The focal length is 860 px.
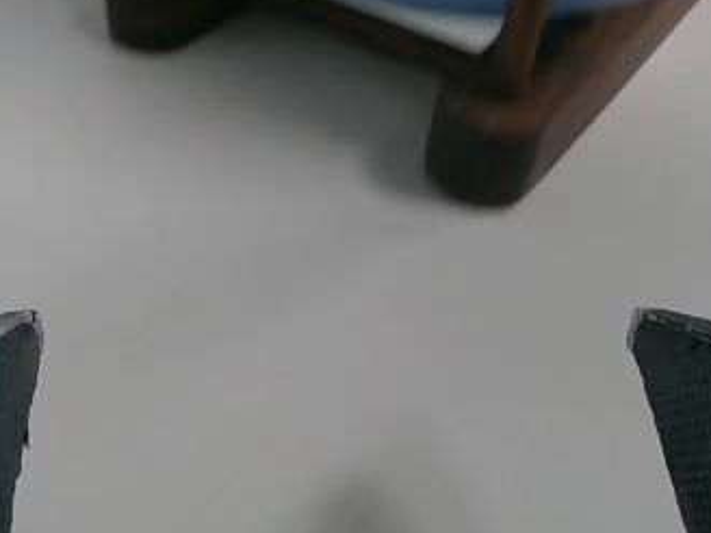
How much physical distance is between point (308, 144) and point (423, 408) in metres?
0.076

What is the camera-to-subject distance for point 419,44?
204 millimetres

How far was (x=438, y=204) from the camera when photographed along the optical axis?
182 mm

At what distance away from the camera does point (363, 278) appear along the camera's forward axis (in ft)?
0.534

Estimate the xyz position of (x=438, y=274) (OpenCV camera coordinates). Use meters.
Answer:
(0.016, 0.002, 0.167)

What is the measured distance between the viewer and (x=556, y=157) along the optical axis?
0.196m

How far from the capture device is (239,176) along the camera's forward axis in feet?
0.593

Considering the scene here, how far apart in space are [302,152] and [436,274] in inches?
1.76

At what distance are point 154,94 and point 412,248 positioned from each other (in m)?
0.075

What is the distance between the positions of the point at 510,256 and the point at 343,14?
3.11 inches

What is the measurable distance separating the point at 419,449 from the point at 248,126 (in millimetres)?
92

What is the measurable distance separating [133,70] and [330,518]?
13.0 centimetres

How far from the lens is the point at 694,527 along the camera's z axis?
0.093 metres

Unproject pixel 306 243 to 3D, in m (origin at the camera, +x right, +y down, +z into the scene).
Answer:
(-0.010, -0.004, 0.168)

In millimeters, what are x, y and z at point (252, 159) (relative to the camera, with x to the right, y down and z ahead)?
(-23, -24, 186)

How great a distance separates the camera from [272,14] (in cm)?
23.3

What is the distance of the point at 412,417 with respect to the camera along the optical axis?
138 millimetres

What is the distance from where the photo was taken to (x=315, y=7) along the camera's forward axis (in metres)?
0.214
